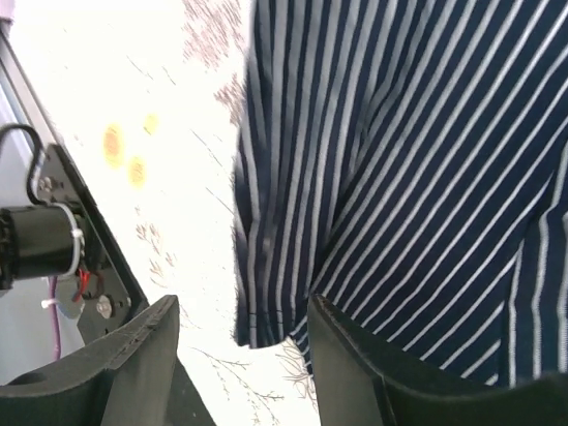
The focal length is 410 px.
Q1. Would you need to slide right to line up with the striped cloth at pixel x=406, y=168?
A1. Yes

Q2. tcp to the striped cloth at pixel x=406, y=168 along the approach axis, how far
[cm] Use a full sentence.
A2. Along the tool axis, the striped cloth at pixel x=406, y=168 sits beyond the tool tip by 4.3 cm.

